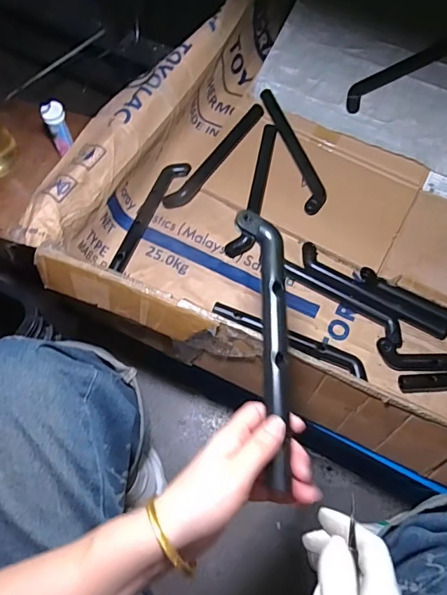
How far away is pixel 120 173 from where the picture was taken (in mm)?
659

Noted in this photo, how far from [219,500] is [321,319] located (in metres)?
0.411

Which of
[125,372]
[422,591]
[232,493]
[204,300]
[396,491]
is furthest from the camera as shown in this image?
[396,491]

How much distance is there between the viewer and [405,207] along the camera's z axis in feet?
2.431

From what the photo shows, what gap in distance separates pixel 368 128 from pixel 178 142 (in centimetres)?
32.6

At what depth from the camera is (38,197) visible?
607 millimetres

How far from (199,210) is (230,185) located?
0.068m

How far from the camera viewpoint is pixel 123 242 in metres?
0.718

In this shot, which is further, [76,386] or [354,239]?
[354,239]

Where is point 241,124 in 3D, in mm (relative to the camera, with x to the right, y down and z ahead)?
(31, -297, 776)

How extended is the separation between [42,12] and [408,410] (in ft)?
4.469

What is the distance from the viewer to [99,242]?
704 mm

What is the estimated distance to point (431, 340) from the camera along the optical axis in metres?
0.676

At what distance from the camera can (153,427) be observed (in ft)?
2.783

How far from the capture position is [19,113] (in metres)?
0.835

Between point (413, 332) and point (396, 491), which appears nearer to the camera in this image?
point (413, 332)

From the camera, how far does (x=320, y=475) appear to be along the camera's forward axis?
81.4cm

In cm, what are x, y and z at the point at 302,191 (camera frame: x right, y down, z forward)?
(13.1, -17.7, 75.0)

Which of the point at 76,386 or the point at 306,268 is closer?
the point at 76,386

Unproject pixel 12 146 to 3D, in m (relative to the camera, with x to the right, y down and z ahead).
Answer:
(-0.355, -0.254, 0.757)

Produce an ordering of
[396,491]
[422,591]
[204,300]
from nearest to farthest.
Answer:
[422,591]
[204,300]
[396,491]

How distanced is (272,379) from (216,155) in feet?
1.635

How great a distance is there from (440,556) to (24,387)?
41.7cm
